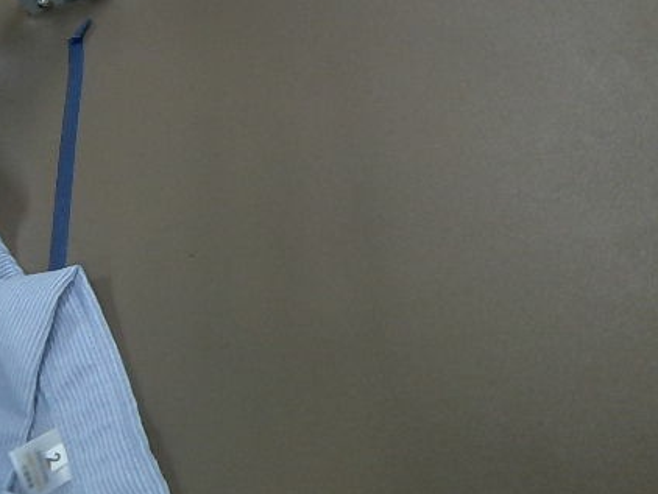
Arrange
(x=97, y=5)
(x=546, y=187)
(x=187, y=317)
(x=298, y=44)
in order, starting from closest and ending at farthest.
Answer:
(x=546, y=187), (x=187, y=317), (x=298, y=44), (x=97, y=5)

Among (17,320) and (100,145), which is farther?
(100,145)

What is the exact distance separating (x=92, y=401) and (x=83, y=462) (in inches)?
1.04

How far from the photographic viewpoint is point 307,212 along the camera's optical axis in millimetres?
342

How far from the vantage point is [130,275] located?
356 millimetres

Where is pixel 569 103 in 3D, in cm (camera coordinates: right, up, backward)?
(11.0, 6.6, -32.6)

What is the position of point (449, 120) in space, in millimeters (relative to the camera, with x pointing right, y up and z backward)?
(57, 60, -340)

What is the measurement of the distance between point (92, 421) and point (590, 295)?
0.22 metres

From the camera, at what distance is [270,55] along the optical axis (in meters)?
0.39

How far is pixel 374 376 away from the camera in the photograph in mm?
300

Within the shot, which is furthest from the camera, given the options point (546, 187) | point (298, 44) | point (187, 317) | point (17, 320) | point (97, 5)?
point (97, 5)

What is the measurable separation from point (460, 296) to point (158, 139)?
0.608ft

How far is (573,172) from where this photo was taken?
12.30 inches

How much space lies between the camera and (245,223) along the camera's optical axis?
349 mm

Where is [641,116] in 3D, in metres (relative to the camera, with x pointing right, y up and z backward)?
(0.138, 0.058, -0.314)

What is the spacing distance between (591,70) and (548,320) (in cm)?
12.3

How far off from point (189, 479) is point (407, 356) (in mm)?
104

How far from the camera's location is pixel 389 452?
0.28 m

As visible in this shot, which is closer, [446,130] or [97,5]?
[446,130]

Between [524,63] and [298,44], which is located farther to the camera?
[298,44]

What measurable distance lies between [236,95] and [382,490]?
0.21m

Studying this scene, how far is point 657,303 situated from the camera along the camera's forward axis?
28.1 cm

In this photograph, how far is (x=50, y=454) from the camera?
32.6 cm
